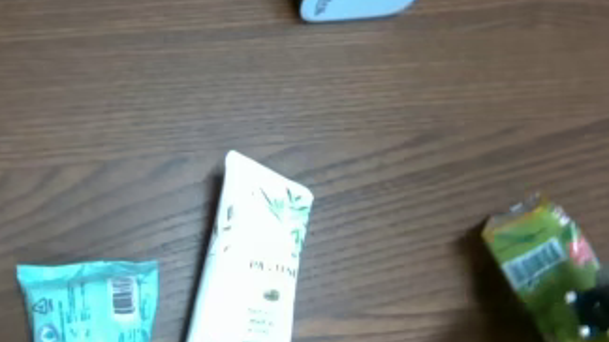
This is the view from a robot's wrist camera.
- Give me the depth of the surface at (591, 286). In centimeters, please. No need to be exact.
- 37 centimeters
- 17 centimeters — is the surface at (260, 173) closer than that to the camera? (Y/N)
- N
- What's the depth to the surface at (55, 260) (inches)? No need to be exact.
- 14 inches
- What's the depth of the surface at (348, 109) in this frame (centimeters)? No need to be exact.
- 45 centimeters
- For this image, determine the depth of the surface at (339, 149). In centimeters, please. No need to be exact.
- 44 centimeters
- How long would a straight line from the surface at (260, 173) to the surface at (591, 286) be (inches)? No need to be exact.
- 8 inches
